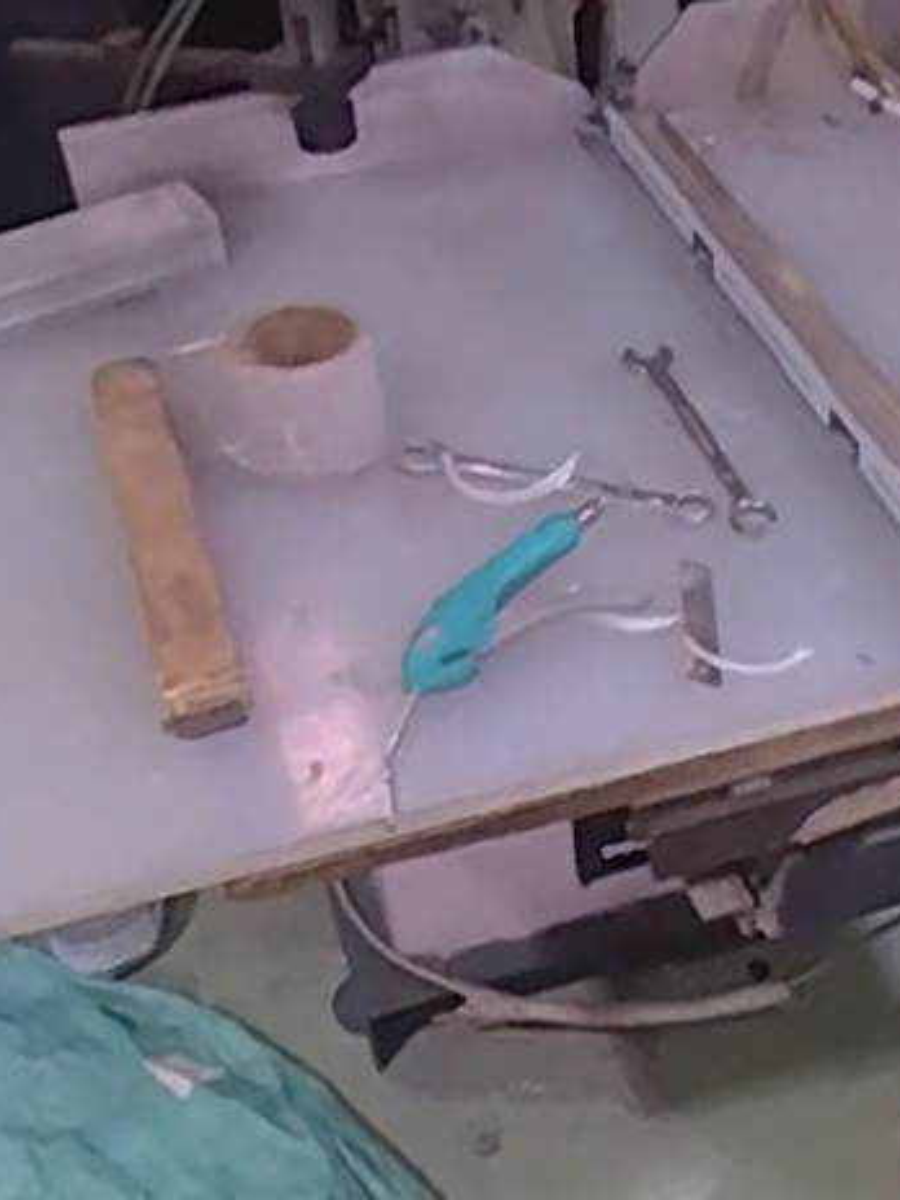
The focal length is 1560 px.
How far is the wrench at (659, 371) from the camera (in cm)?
96.1
